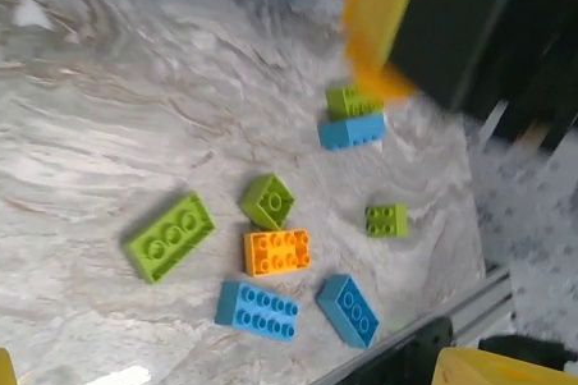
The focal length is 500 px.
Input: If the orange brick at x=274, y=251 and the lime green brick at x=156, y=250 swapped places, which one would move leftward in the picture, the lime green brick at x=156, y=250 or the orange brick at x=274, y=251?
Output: The orange brick.
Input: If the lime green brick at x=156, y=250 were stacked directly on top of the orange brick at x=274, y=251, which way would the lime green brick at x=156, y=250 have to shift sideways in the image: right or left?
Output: Right.
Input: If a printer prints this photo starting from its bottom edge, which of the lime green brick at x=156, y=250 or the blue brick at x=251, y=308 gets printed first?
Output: The blue brick.
